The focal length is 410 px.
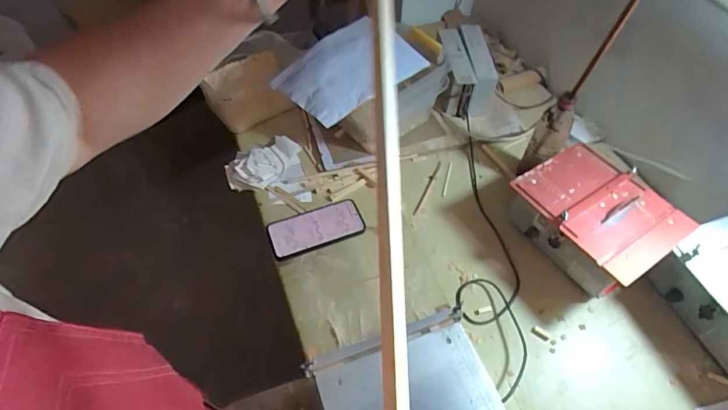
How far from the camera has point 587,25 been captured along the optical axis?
952 mm

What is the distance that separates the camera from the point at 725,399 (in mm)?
649

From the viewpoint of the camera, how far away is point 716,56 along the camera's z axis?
73.6 centimetres

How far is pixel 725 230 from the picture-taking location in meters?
0.669

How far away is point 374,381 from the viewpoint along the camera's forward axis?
0.581m

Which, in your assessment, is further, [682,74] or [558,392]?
[682,74]

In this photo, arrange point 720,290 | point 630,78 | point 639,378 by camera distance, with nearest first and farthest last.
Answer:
point 720,290 → point 639,378 → point 630,78

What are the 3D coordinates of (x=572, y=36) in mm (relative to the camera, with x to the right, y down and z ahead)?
(507, -408, 1001)

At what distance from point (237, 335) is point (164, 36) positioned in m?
1.649

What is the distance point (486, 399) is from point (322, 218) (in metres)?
0.385

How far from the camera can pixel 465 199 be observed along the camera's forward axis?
91.9 cm

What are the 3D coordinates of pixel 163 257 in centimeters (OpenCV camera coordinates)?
(-86.1, 22.6, 177.1)

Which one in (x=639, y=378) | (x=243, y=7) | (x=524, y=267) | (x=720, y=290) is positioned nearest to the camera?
(x=243, y=7)

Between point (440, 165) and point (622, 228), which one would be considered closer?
point (622, 228)

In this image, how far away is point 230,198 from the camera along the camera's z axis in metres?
1.593

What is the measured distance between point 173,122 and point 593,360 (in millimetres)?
1466

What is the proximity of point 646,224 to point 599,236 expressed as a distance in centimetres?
8.6

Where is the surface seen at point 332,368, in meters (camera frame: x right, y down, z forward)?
(-0.047, 0.241, 0.606)

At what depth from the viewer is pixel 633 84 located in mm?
902

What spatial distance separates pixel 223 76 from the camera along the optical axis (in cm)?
97.0

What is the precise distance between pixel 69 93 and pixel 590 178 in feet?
2.533

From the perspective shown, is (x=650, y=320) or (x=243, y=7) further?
(x=650, y=320)

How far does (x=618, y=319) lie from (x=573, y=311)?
0.078 meters
